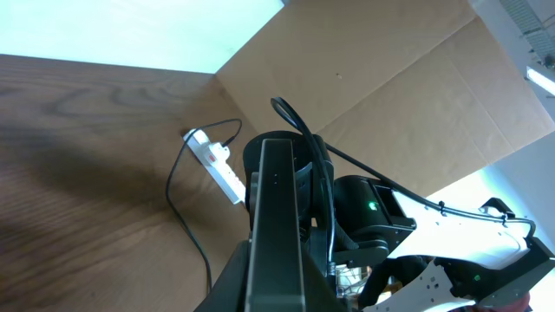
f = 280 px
Prompt: How far does the cardboard wall at (x=390, y=96) sit from the spot at pixel (x=235, y=114)?
Response: 53.7cm

Prompt: For my depth test, please say which of the spot at pixel (x=247, y=262) and the cardboard wall at (x=390, y=96) is the farther object.
Response: the cardboard wall at (x=390, y=96)

Prompt: distance from the spot at pixel (x=367, y=225) to the spot at pixel (x=247, y=262)?
Response: 19.1cm

Prompt: Which lies at a shorter distance from the camera: the spot at pixel (x=39, y=170) or the spot at pixel (x=367, y=225)?
Response: the spot at pixel (x=367, y=225)

Prompt: How far into the scene is the spot at pixel (x=235, y=114), counting from the camera?
Response: 102.2cm

Prompt: farther from camera: the spot at pixel (x=512, y=70) or the spot at pixel (x=12, y=74)?
Response: the spot at pixel (x=512, y=70)

Prompt: Is the spot at pixel (x=191, y=179) nearer than 100cm to the camera or not?
Response: yes

Prompt: Not the pixel distance, the real one: how far is the spot at pixel (x=12, y=74) from the spot at pixel (x=39, y=170)?
Response: 17.0cm

